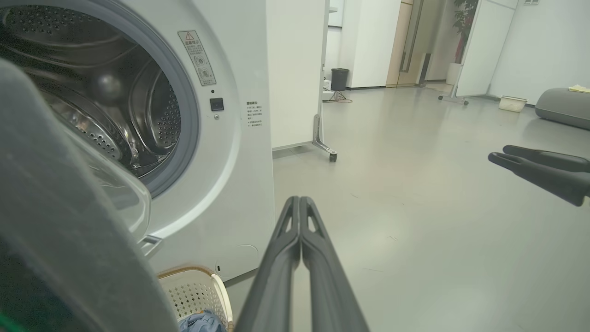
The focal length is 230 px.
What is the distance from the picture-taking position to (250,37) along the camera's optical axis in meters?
0.36

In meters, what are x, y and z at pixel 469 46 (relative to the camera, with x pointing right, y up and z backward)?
(2.388, 1.797, -2.987)

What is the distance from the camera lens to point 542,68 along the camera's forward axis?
2.89 meters

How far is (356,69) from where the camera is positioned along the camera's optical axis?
126.15 inches

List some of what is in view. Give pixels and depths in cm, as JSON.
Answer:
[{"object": "warning-triangle sticker", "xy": [197, 57], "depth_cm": 35.6}]

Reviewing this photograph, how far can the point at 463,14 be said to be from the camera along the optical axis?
11.139 ft

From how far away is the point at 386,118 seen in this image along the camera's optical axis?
2152mm

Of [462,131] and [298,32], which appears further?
[462,131]

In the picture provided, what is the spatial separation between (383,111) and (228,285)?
2302 mm

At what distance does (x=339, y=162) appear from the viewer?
4.309 feet

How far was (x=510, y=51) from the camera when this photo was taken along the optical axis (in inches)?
124.96

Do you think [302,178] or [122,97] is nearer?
[122,97]

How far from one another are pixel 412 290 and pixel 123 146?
3.007ft

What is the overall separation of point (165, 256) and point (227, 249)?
0.13 meters

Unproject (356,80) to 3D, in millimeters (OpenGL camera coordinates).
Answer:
(902, 1416, -3289)

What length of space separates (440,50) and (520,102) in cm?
141.6

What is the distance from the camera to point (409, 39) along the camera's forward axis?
3.30 meters

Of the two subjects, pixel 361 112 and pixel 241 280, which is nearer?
pixel 241 280
